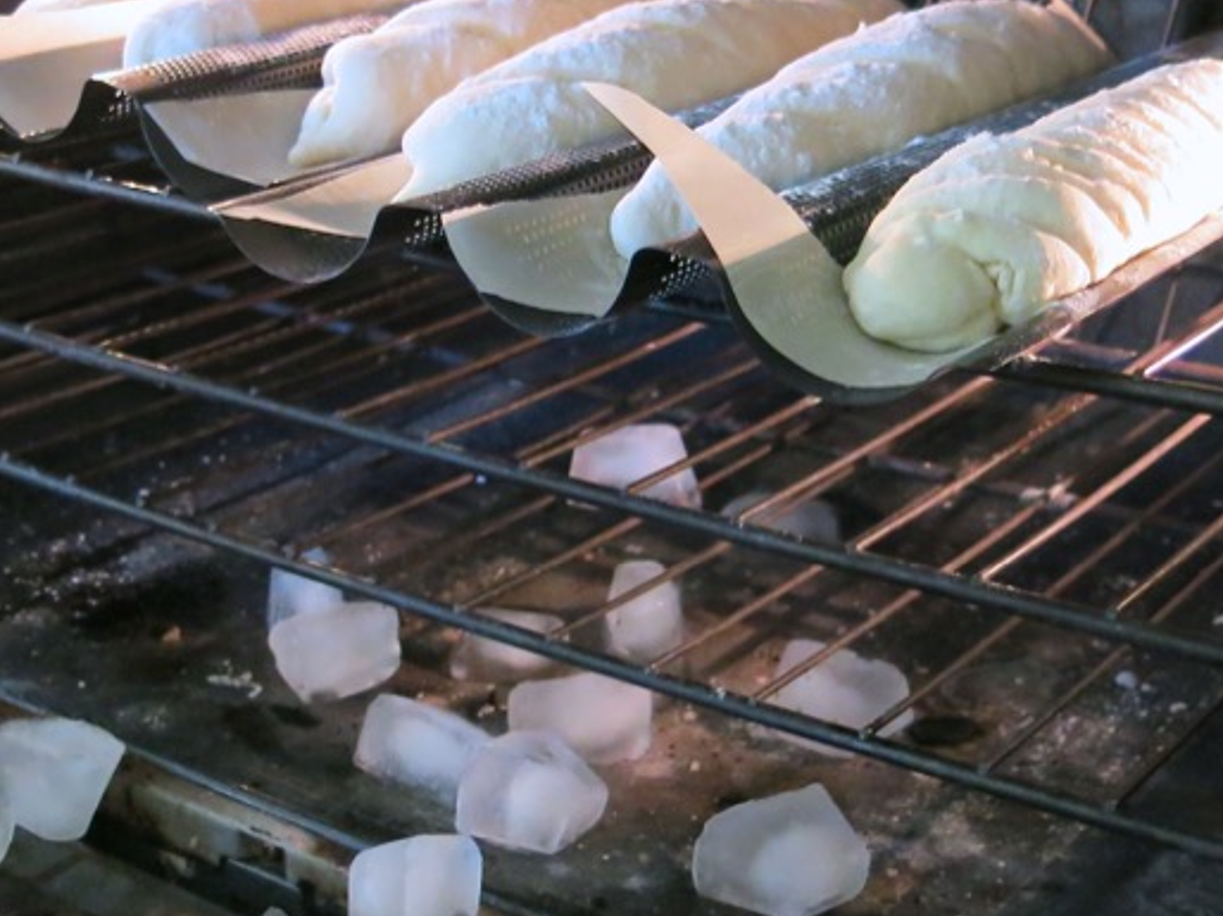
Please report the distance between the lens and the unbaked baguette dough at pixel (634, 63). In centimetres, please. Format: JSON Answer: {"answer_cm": 105.0}
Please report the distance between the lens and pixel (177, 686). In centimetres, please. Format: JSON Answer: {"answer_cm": 106.5}
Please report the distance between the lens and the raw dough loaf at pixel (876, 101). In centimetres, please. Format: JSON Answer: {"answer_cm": 100.6}
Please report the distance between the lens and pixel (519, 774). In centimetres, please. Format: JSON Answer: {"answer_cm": 96.6}
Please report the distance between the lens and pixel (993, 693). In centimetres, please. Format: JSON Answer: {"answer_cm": 104.1}
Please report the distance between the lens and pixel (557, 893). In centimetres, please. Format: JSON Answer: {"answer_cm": 93.7}
